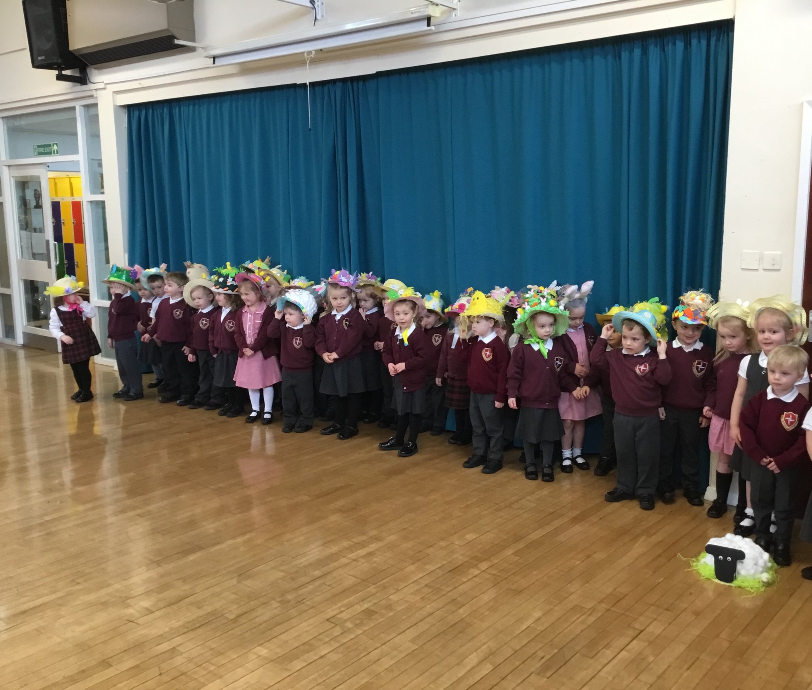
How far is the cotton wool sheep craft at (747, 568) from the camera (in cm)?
338.7
